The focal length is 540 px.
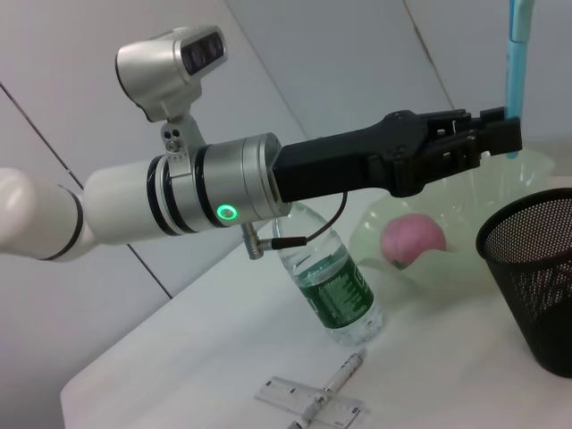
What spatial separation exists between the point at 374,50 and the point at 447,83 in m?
0.119

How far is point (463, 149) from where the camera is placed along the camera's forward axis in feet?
1.107

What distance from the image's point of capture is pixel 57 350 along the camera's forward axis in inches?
34.14

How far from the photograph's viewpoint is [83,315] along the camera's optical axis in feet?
2.890

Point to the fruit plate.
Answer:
[517, 191]

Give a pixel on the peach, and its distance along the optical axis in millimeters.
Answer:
[412, 240], 552 millimeters

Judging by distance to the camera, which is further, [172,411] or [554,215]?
[172,411]

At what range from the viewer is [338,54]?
2.578 feet

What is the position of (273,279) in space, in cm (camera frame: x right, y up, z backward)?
(-2.6, -9.1, -77.7)

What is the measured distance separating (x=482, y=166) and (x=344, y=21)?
0.889 ft

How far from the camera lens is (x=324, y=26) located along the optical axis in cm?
76.8

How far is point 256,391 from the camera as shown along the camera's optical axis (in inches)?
22.10

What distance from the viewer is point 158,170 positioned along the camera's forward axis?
397 mm

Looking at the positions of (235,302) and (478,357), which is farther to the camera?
(235,302)

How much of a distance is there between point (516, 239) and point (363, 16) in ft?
1.339

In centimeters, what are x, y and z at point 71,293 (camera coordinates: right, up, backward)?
(-35.1, -12.4, -87.0)

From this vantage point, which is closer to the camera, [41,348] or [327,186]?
[327,186]

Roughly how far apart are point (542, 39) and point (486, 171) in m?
0.159

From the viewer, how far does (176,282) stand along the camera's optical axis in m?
0.950
